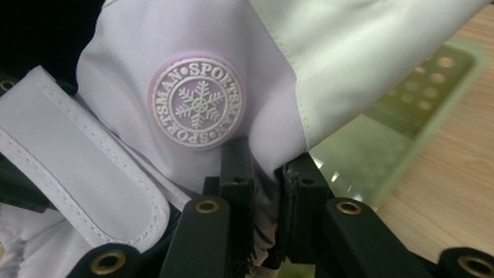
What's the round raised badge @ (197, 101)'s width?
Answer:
0.03 m
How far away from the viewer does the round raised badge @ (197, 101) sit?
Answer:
0.08 m
